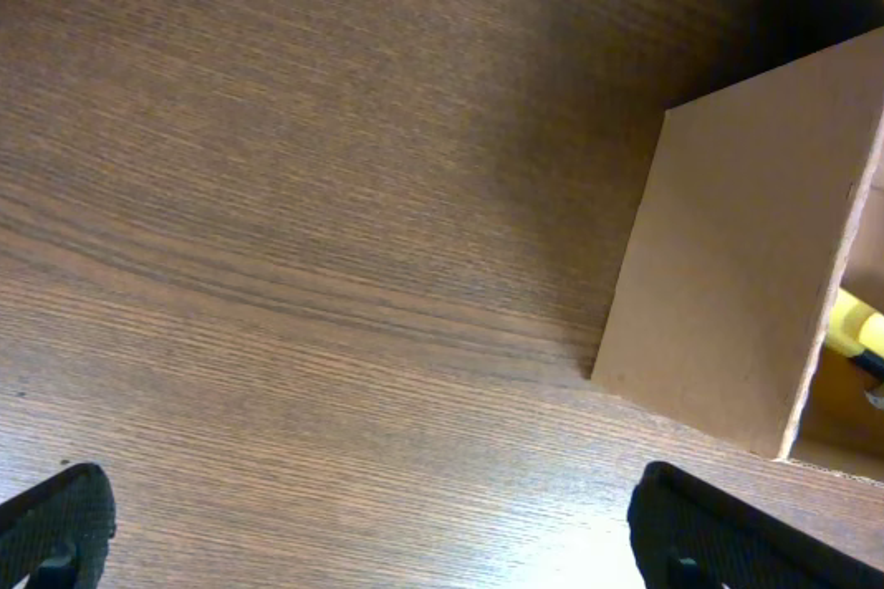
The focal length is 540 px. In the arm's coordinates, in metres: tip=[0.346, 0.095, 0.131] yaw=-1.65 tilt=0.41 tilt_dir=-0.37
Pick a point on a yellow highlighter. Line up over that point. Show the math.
Yellow highlighter: at (866, 336)
Spot straight below the gripper: (337, 356)
Gap right in the image: about 0.244 m
Gap up in the image: about 0.009 m
Image right, in the arm's axes = (cos(yaw), sin(yaw)) = (cos(-1.65), sin(-1.65)) = (-0.079, -0.997)
Image up, in the arm's axes = (-sin(yaw), cos(yaw)) = (0.997, -0.079)
Move = gap right * image right + gap up * image up = 0.244 * (-0.079, -0.997) + 0.009 * (0.997, -0.079) = (-0.010, -0.244) m
Target = tip + move = (0.346, 0.095) + (-0.010, -0.244) = (0.336, -0.149) m
Distance to move = sqrt((-0.010)^2 + (-0.244)^2) = 0.244 m
Lined up already (within 0.02 m)? 0.244 >= 0.02, so no
